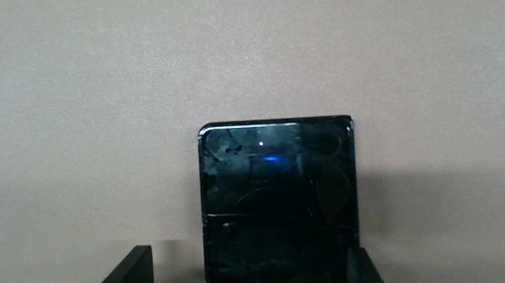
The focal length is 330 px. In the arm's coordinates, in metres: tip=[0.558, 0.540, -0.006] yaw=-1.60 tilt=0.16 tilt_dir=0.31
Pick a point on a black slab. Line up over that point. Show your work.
Black slab: at (277, 228)
Spot straight below the gripper: (253, 256)
Error right in the picture ~ 0.013 m
Error up in the picture ~ 0.017 m
Picture right, in the arm's axes = (cos(yaw), sin(yaw)) = (cos(-1.60), sin(-1.60)) = (-0.029, -1.000)
Picture up, in the arm's axes = (-sin(yaw), cos(yaw)) = (1.000, -0.029)
Move = error right * picture right + error up * picture up = 0.013 * (-0.029, -1.000) + 0.017 * (1.000, -0.029) = (0.017, -0.013) m
Goal = tip + move = (0.558, 0.540) + (0.017, -0.013) = (0.575, 0.527) m
Length of the move = sqrt(0.017**2 + (-0.013)**2) = 0.021 m
Lined up already (within 0.02 m)? 0.021 >= 0.02, so no
